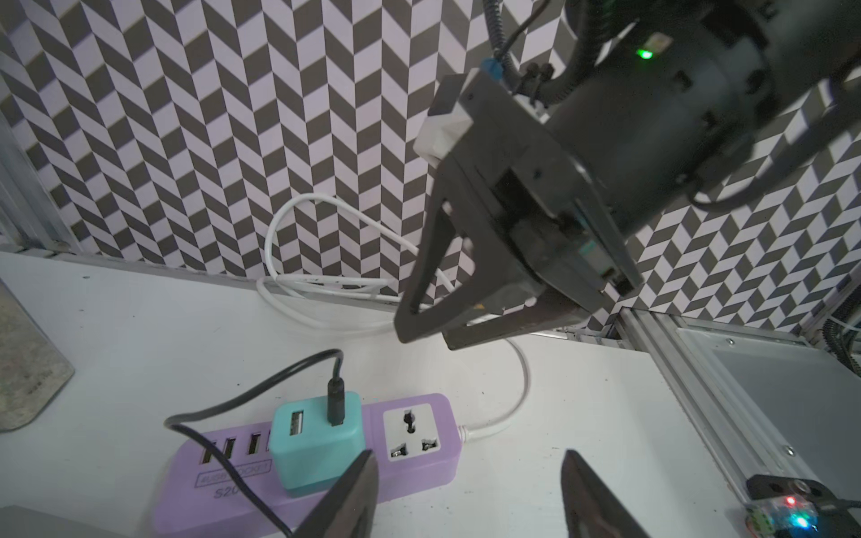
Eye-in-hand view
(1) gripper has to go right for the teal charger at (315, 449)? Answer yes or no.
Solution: No
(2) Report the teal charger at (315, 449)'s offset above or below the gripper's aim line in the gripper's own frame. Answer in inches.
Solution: Shift 1.9 inches down.
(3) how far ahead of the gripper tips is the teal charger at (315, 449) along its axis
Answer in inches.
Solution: 1.4 inches in the pointing direction.
